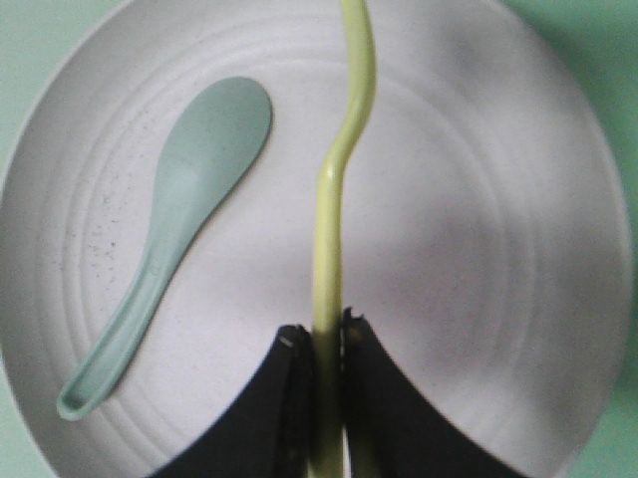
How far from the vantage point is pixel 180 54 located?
0.636 ft

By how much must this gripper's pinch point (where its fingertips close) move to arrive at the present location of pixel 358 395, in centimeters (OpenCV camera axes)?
(0.4, -0.3, -3.3)

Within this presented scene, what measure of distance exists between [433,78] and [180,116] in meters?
0.097

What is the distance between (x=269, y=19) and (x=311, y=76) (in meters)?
0.026

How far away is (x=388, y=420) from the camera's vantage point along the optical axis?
7.3 cm

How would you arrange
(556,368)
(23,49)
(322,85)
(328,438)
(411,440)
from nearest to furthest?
(411,440), (328,438), (556,368), (322,85), (23,49)

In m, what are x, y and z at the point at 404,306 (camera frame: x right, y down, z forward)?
(0.034, 0.030, 0.187)

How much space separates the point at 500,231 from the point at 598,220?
3.4 centimetres

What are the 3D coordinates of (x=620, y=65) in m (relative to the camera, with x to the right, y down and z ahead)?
(0.106, -0.056, 0.172)

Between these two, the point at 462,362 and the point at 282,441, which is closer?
the point at 282,441

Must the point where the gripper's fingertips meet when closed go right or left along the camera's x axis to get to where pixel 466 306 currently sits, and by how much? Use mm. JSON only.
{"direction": "right", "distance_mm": 53}

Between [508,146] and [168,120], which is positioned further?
[168,120]

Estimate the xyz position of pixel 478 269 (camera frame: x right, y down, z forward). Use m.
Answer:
(0.060, 0.015, 0.182)

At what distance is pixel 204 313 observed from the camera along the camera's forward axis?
0.202 m

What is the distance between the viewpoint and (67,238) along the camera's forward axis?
205mm

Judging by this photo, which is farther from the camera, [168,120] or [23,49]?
[23,49]

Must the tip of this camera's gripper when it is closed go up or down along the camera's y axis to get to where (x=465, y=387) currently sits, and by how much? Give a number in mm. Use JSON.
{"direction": "down", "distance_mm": 27}

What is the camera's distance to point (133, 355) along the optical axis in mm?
209

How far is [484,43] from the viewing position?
0.162 meters

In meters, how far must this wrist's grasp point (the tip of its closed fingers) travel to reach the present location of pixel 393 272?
0.077

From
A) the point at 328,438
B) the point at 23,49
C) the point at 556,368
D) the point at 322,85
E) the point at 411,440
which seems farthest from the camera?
the point at 23,49

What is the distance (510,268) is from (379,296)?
0.160ft

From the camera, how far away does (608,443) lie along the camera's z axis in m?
0.172

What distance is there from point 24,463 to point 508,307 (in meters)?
0.222

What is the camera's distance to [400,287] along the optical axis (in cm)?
18.7

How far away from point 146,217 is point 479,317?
139 mm

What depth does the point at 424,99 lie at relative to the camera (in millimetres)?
182
